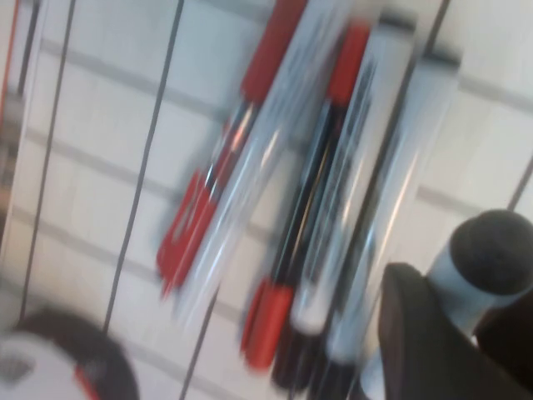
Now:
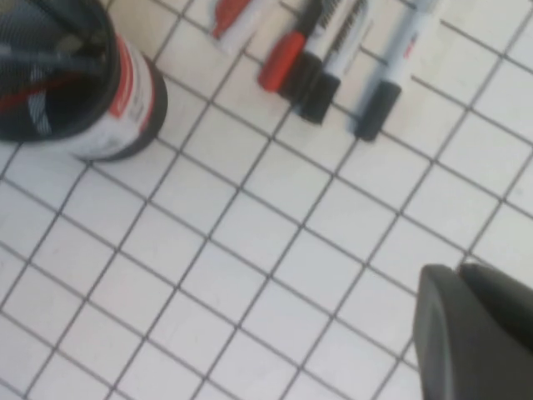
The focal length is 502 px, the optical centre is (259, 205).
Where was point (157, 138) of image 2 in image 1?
out of view
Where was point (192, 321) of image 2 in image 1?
out of view
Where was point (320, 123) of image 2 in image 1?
out of view
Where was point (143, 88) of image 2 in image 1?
out of view
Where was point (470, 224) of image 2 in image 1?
out of view
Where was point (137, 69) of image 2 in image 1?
out of view
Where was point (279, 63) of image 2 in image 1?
[265, 338]
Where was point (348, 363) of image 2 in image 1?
out of view
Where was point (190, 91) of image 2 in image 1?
[161, 363]
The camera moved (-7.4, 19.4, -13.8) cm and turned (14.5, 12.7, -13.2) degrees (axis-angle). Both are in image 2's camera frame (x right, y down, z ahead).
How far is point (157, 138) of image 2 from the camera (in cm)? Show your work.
In image 1: out of view, so can't triangulate
Depth ≈ 34.2 cm
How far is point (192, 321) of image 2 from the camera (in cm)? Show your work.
In image 1: out of view, so can't triangulate
Depth ≈ 33.2 cm
